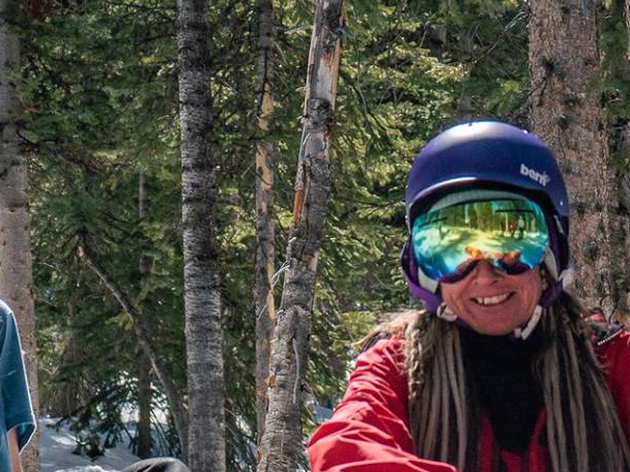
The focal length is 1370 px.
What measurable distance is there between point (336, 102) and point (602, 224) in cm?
396

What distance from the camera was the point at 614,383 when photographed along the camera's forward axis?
134 inches

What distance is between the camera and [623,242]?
13007 millimetres

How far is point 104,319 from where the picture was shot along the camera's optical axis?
17432mm

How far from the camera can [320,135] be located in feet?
39.0

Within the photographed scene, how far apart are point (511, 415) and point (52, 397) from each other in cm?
1828

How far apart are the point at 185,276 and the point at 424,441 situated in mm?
10296

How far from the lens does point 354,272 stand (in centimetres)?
1681

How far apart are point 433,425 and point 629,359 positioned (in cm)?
53

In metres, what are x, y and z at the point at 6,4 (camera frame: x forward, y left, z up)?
(13.37, 2.98, 2.23)

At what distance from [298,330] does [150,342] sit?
4821mm

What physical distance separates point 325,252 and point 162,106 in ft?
8.09

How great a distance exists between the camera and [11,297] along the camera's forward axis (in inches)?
511

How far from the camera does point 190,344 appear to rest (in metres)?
13.6

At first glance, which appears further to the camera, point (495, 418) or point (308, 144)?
point (308, 144)

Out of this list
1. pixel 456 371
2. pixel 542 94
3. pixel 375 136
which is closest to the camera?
pixel 456 371

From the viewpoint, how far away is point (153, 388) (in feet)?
63.4

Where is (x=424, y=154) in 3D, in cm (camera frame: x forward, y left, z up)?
(350, -28, 20)

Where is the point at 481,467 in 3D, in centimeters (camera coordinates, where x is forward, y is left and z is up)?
(331, -41, -56)

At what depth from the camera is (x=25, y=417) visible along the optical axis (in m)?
4.32

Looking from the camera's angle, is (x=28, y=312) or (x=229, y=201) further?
(x=229, y=201)

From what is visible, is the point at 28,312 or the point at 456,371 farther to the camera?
the point at 28,312

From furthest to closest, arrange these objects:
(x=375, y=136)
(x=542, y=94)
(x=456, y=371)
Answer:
(x=375, y=136) → (x=542, y=94) → (x=456, y=371)
